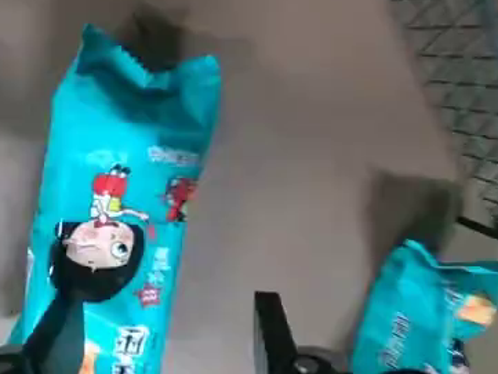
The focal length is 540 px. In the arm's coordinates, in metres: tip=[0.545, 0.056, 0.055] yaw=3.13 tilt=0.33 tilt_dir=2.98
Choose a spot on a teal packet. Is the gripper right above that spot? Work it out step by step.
Teal packet: at (130, 135)
Spot straight below the gripper: (156, 286)
Error right in the image ≈ -0.007 m
Error up in the image ≈ 0.050 m
Image right, in the arm's axes = (cos(yaw), sin(yaw)) = (cos(3.13), sin(3.13)) = (-1.000, 0.012)
Image up, in the arm's axes = (-sin(yaw), cos(yaw)) = (-0.012, -1.000)
Move = error right × image right + error up × image up = -0.007 × (-1.000, 0.012) + 0.050 × (-0.012, -1.000) = (0.006, -0.050) m
New position = tip + move = (0.545, 0.056) + (0.006, -0.050) = (0.551, 0.006) m
Length of the move = √(0.006² + (-0.050)²) = 0.050 m
Lined up (within 0.02 m)? 0.050 ≥ 0.02, so no
